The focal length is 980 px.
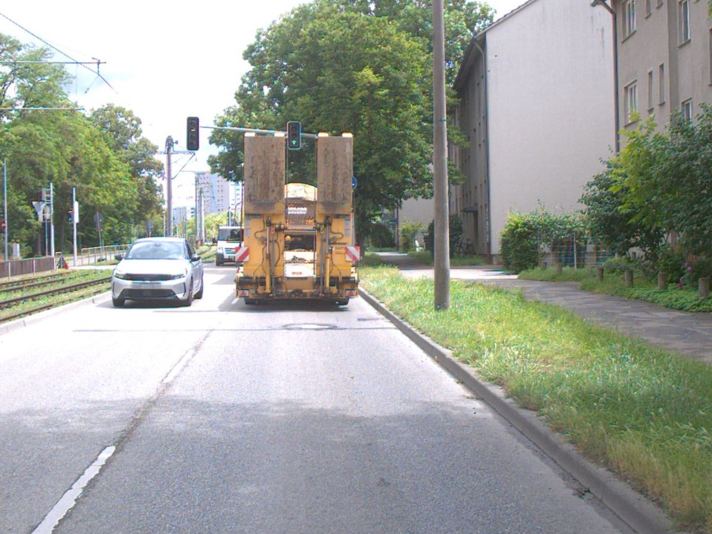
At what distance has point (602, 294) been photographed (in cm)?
2151

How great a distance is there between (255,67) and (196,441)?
4702 cm

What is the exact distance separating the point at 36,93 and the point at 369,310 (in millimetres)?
51948

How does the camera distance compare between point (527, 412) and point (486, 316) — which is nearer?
point (527, 412)

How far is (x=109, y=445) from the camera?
710cm

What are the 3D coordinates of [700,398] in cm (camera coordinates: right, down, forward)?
(257, 93, 749)

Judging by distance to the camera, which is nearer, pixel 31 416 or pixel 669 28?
pixel 31 416

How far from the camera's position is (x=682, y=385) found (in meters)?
8.10

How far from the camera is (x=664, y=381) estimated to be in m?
8.22

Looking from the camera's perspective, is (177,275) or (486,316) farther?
(177,275)

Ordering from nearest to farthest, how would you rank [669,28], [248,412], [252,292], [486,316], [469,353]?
[248,412]
[469,353]
[486,316]
[252,292]
[669,28]

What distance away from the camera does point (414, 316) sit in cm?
1615

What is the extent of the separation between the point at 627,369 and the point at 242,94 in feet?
149

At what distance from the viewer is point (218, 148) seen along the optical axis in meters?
49.7

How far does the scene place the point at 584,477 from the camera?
6.30m

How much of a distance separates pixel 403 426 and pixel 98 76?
28.6m

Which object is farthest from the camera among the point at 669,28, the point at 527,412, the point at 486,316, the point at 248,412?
the point at 669,28

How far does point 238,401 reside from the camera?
9139 mm

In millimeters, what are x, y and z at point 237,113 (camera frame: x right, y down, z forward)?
(-5916, -7306, 48594)

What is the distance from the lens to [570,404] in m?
7.56

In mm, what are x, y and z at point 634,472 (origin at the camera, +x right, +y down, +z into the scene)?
(1642, 1157, 5919)

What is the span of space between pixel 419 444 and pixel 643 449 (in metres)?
1.88

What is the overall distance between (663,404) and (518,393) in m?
1.48
